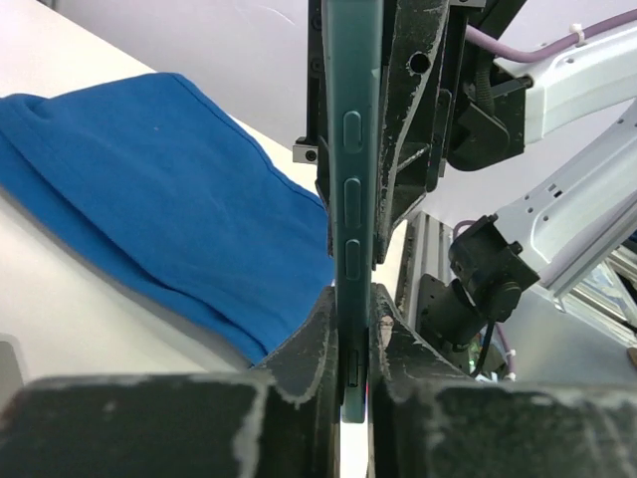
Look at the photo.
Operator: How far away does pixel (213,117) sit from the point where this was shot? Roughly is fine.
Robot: Around 0.55 m.
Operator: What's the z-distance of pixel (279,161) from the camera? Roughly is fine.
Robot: I'd estimate 0.65 m.
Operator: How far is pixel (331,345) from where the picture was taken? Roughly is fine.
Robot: Its depth is about 0.09 m.
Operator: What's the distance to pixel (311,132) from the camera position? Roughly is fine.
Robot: Roughly 0.23 m.
